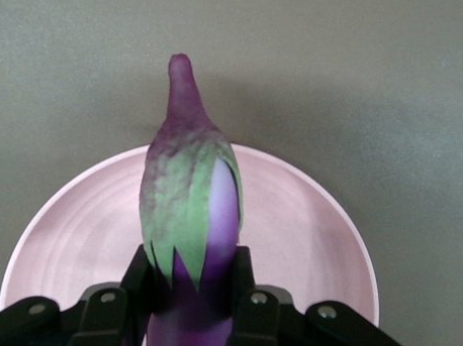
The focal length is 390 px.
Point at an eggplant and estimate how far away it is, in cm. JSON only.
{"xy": [190, 189], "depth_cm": 12.3}
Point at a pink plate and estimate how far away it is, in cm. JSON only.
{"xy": [78, 244], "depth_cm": 20.8}
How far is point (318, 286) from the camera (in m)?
0.221
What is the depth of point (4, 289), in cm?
19.2
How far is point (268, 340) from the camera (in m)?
0.092
